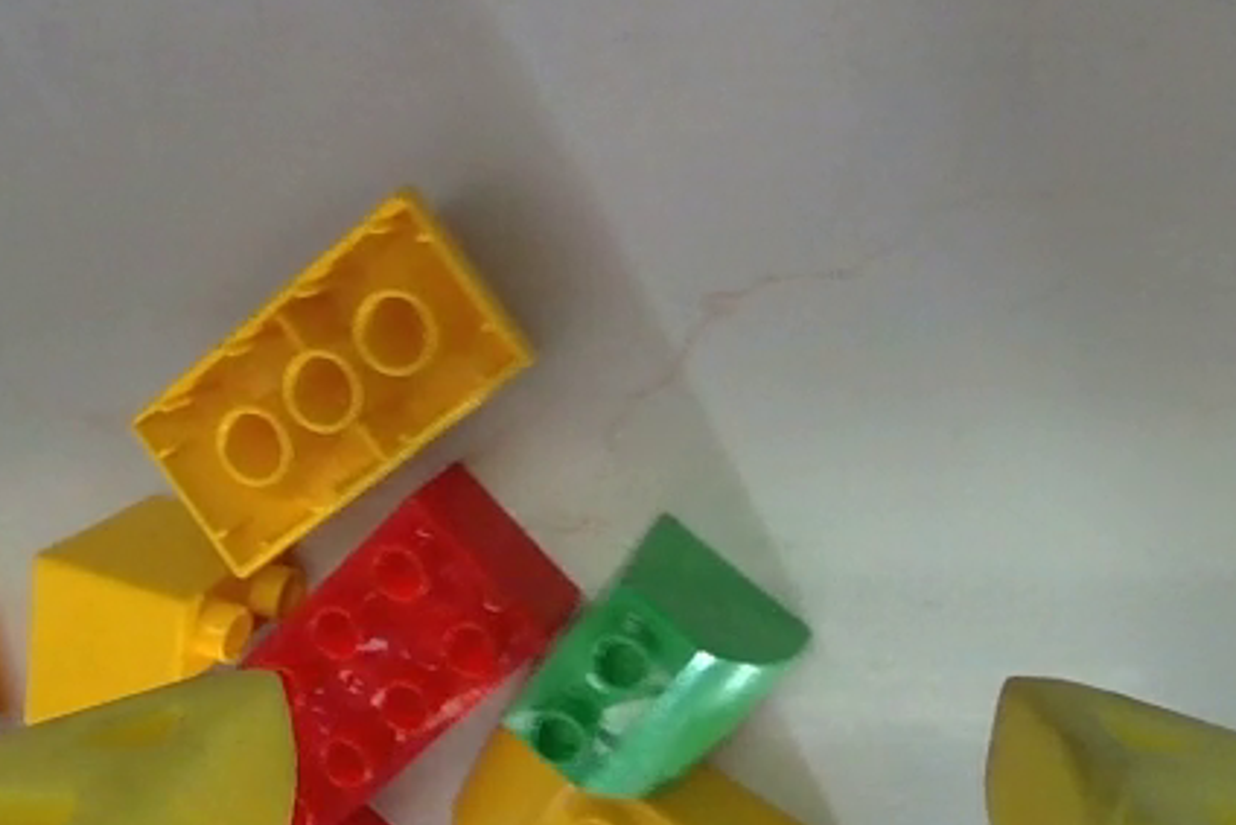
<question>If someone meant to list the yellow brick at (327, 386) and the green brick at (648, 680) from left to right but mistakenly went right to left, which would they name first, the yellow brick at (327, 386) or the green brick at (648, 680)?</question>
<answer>The green brick.</answer>
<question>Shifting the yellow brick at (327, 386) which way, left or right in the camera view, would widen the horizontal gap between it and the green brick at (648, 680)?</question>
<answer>Left.</answer>
